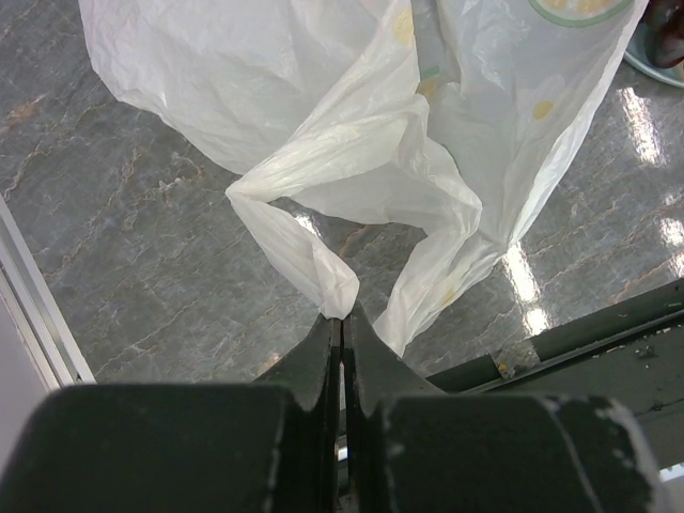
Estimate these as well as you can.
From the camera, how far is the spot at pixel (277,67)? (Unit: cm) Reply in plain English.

The spot at pixel (277,67) sits 20.7 centimeters from the camera.

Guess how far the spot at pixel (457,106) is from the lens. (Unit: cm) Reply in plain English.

By my estimate, the spot at pixel (457,106) is 27.6 centimeters from the camera.

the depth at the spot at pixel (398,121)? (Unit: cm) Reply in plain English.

The spot at pixel (398,121) appears at a camera distance of 16.8 centimeters.

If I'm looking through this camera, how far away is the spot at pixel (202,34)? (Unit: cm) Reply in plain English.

Looking through the camera, the spot at pixel (202,34) is about 21.5 centimeters away.

